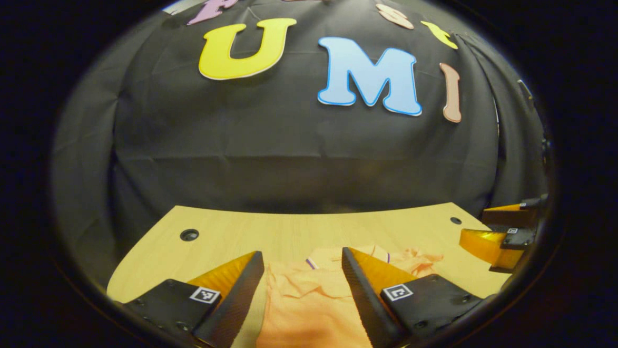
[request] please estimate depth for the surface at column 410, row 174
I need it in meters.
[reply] 0.488 m
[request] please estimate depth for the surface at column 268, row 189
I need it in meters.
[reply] 0.513 m
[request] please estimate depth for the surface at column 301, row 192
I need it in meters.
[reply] 0.518 m
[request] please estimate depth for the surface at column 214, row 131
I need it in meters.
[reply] 0.451 m
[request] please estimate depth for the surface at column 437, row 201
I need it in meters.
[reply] 0.533 m
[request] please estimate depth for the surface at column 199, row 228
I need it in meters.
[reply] 0.356 m
